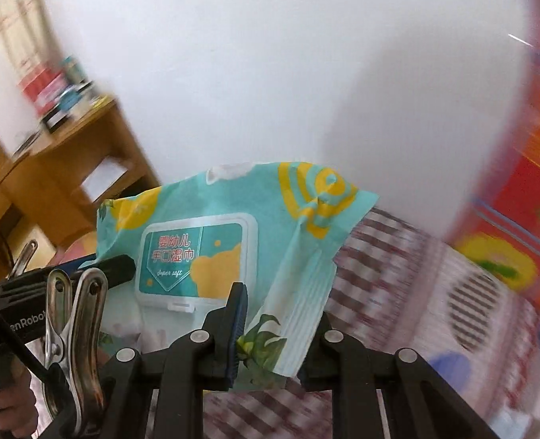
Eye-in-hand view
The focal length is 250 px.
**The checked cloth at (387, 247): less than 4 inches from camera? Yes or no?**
No.

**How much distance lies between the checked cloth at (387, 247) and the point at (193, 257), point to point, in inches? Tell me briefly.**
approx 7.7 inches

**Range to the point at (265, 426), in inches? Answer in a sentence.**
Its depth is about 5.9 inches.

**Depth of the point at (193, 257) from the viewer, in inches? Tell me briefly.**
About 5.0 inches from the camera.

